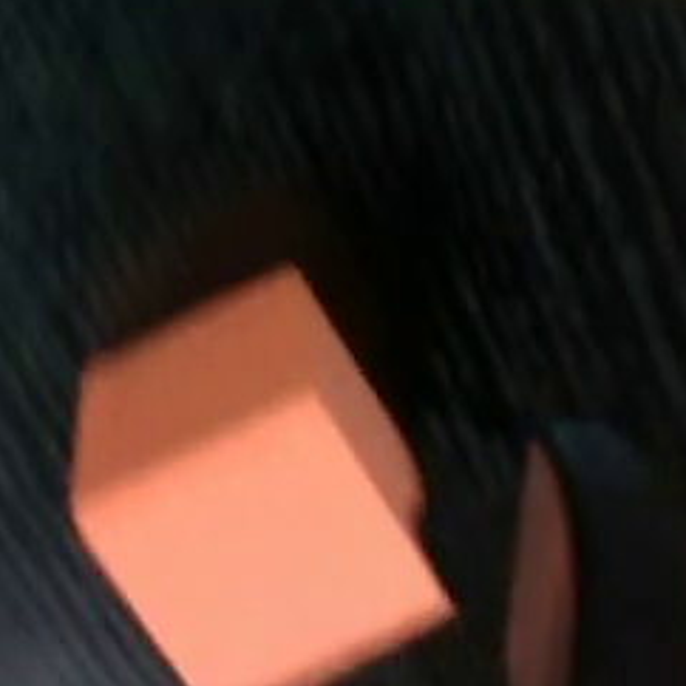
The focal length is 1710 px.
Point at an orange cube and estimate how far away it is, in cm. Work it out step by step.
Pixel: (245, 480)
Endpoints: (160, 330), (338, 672)
Span in the image = sqrt((338 - 160)^2 + (672 - 330)^2) = 386 px
Physical span ≈ 5.4 cm
Depth = focal length * physical span / span in the image = 1710 * 5.4 / 386 = 23.9 cm
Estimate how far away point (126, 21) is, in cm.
24.5
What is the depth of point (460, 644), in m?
0.280
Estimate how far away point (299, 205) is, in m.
0.254
